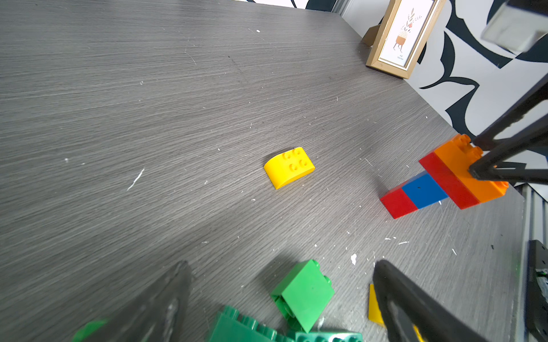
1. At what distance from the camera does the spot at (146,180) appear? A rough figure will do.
18 cm
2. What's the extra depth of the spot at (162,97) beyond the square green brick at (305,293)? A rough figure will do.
8 cm
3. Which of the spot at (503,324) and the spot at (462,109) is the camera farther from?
the spot at (462,109)
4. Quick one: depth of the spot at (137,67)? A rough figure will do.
25 cm
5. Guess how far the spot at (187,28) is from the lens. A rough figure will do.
32 cm
